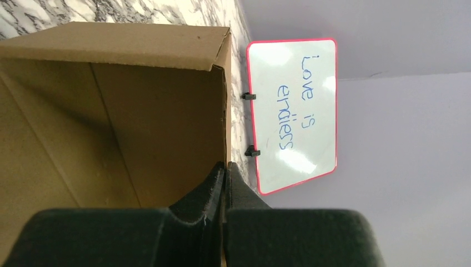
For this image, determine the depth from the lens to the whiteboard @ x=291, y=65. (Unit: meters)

0.649 m

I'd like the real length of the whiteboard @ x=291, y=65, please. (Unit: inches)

16.4 in

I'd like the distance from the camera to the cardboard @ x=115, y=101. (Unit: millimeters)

169 mm

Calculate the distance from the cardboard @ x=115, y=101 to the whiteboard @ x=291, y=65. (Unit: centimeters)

56.0 cm

